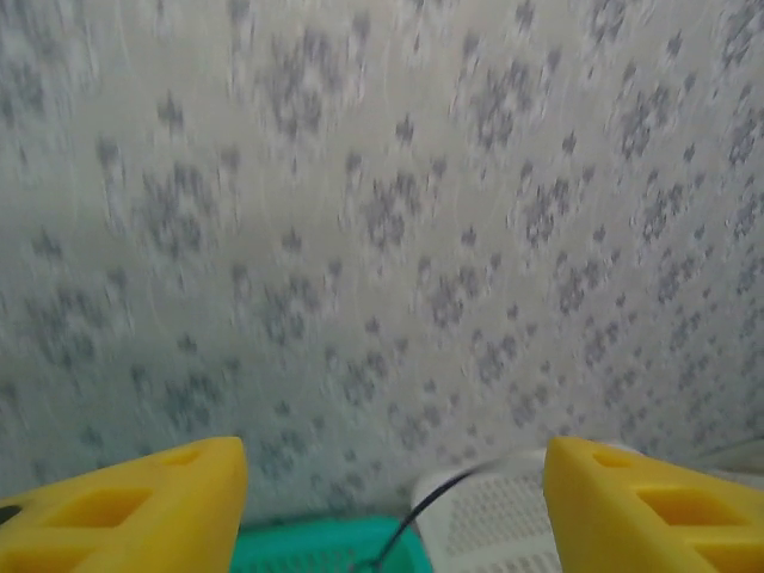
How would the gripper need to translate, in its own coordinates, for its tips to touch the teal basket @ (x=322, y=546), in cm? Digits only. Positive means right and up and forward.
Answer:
-5.3, -26.3, 16.8
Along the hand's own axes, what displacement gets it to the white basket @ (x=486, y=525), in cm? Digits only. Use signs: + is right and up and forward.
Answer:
9.3, -33.7, 24.4
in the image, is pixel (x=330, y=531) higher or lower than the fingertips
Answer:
lower
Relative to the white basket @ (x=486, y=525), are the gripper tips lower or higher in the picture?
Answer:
higher
